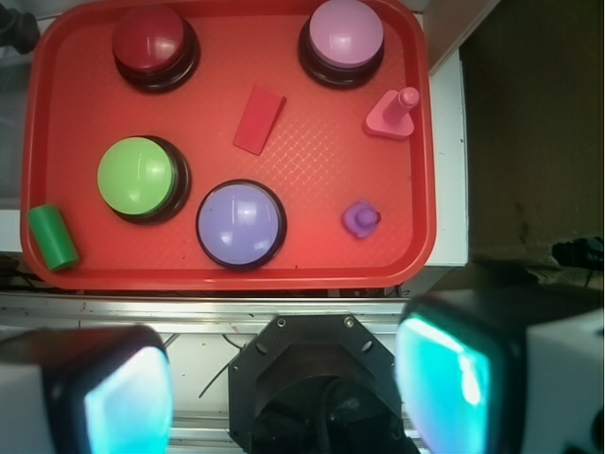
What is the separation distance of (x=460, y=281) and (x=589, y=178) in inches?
5.67

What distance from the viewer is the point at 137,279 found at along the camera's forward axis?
0.921ft

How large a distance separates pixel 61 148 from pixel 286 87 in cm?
23.2

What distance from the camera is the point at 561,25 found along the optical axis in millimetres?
224

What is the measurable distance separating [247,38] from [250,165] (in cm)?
13.1

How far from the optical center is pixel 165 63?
0.273 metres

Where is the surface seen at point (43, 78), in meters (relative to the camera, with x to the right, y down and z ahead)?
(-0.247, -0.156, 0.291)

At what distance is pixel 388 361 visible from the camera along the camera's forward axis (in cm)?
25.8

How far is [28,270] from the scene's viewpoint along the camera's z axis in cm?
29.2

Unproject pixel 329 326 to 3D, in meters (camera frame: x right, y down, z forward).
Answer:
(0.036, 0.080, 0.263)

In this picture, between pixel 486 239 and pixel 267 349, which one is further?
pixel 486 239

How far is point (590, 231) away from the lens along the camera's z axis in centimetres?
23.4

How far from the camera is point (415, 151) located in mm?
299

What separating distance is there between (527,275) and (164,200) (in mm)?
368

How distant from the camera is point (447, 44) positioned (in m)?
0.269

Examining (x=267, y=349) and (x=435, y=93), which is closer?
(x=267, y=349)

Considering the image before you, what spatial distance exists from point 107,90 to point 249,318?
0.264m

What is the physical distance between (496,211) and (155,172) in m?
0.353

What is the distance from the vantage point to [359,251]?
0.972 feet

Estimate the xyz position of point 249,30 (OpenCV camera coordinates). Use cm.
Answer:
(-3.9, -20.2, 30.5)
